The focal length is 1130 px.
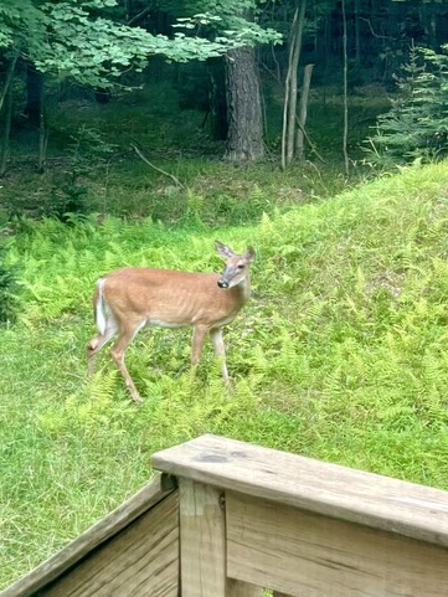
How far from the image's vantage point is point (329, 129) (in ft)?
69.6

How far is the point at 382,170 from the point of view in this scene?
593 inches

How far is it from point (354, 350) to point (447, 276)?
1.14m

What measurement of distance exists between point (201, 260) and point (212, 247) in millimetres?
549

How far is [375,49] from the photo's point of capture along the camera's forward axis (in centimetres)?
2383

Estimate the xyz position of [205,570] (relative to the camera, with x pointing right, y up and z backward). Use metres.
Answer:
(-0.03, -0.37, -1.55)

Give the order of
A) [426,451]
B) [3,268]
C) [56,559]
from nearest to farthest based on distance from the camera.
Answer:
[56,559] < [426,451] < [3,268]

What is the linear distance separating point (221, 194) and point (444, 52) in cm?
773

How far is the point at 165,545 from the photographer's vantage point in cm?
160

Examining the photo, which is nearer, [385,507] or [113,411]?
[385,507]

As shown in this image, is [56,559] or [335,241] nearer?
[56,559]

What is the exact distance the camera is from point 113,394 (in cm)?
700

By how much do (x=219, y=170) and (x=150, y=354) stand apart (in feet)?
33.3

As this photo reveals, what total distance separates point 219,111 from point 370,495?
19945 millimetres

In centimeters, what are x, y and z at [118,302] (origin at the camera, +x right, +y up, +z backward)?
(-68, -2, -725)

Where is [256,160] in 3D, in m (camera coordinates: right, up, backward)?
(0.53, 2.25, -18.33)

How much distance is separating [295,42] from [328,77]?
4766 mm

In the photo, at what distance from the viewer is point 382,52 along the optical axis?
23352mm

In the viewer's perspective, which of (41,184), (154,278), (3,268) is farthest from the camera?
(41,184)

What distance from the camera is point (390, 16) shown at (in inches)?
932

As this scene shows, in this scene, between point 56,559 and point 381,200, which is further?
point 381,200

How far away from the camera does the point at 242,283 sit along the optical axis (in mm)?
7156

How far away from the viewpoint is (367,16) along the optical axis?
23642 mm
